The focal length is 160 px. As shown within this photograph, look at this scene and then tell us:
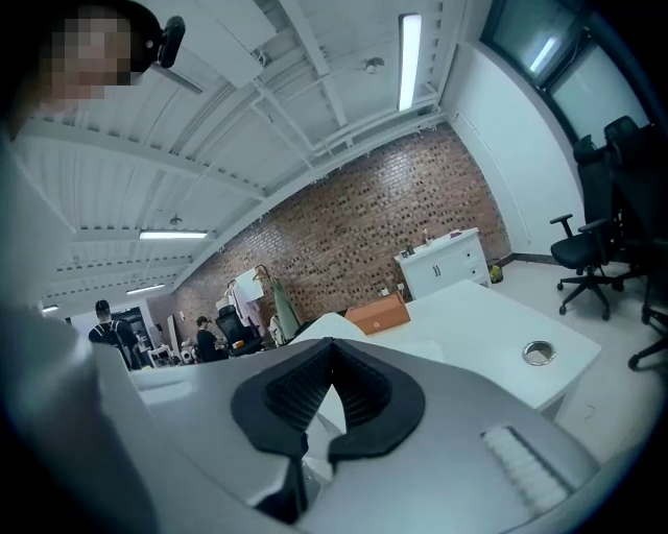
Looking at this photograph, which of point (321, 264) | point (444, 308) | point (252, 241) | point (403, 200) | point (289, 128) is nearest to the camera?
point (444, 308)

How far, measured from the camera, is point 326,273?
245.6cm

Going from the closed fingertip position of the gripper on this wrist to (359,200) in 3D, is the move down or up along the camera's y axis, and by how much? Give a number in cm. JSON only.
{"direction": "up", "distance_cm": 95.5}

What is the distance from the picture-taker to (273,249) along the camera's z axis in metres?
2.684

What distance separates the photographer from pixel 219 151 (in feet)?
4.735

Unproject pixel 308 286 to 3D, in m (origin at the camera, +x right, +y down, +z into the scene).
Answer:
(-0.427, 0.399, 2.563)

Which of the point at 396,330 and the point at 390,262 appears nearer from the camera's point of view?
the point at 396,330

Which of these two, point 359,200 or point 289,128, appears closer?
point 289,128

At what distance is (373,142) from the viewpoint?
196.5cm

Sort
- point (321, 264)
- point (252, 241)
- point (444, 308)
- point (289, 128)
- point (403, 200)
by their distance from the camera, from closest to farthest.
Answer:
point (444, 308) → point (289, 128) → point (403, 200) → point (321, 264) → point (252, 241)

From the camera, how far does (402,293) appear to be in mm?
2160

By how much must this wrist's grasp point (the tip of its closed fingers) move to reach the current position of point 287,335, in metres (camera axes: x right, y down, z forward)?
(-0.664, 1.000, 1.990)

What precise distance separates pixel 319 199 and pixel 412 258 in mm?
1612

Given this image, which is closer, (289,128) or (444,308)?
(444,308)

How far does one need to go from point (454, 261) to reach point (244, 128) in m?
2.836

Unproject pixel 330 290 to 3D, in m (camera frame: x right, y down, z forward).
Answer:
(-0.062, 0.448, 2.460)

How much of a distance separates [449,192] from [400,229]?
3.034 feet

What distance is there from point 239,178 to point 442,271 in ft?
10.156

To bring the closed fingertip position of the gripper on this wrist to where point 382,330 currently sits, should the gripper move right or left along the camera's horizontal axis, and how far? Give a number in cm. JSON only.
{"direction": "right", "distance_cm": 17.9}

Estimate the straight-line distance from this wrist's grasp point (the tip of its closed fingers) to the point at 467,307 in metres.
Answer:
0.529

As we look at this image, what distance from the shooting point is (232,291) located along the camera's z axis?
7.633 ft

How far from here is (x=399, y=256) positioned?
6.764ft

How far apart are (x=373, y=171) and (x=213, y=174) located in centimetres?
223.2

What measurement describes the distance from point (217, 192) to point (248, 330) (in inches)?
91.98

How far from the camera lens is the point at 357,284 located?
2331 millimetres

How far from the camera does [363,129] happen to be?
5.746 ft

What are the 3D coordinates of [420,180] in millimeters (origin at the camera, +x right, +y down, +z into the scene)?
(1223, -1160, 1940)
